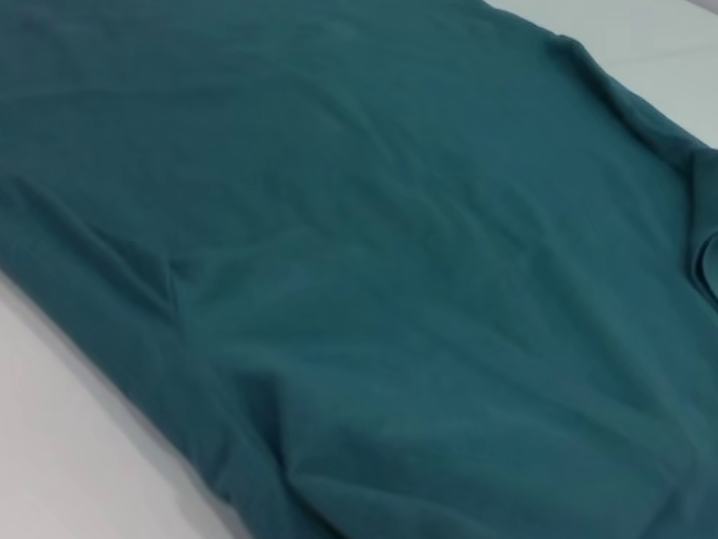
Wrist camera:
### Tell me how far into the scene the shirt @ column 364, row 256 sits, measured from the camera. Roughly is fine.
397 millimeters.

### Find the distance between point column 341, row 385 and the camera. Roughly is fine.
313 millimeters.

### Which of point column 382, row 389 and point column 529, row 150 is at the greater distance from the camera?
Point column 529, row 150.

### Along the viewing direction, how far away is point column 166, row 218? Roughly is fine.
389 millimeters.

